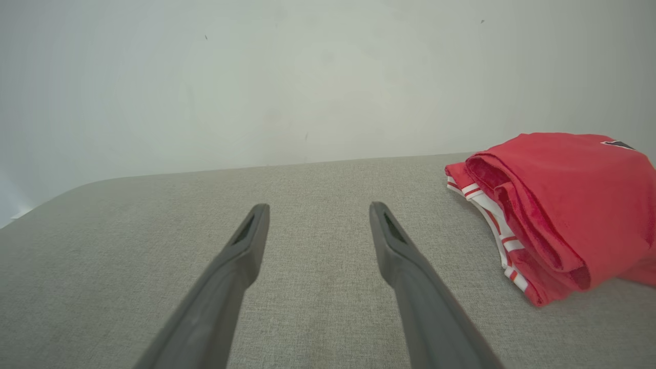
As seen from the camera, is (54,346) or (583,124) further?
(583,124)

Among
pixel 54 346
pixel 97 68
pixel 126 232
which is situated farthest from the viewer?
pixel 97 68

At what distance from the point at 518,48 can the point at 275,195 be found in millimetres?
562

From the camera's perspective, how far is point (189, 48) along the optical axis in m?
0.549

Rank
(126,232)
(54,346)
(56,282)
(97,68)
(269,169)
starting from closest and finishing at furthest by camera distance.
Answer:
(54,346) → (56,282) → (126,232) → (269,169) → (97,68)

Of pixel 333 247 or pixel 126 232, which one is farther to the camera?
pixel 126 232

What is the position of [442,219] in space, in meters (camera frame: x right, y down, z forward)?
(0.124, 0.018, 0.271)

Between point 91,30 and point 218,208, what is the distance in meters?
0.602

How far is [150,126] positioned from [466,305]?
0.793 meters

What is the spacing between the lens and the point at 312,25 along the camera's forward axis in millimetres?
502

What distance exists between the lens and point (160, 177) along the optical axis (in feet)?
1.637

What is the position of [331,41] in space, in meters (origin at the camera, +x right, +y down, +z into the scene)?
(0.008, -0.335, 0.514)

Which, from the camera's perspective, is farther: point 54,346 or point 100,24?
point 100,24

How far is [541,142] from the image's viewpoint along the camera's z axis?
248 millimetres

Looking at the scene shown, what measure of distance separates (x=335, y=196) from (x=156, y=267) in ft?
0.733

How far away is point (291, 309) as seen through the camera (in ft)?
0.675

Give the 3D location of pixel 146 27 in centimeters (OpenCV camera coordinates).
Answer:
(-40.3, -38.9, 53.4)

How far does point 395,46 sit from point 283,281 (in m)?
0.513

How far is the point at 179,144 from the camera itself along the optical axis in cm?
67.1

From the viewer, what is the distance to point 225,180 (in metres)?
0.433

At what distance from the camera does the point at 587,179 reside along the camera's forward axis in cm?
19.3

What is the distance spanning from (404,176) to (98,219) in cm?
46.4

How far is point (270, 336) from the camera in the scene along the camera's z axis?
0.191 meters
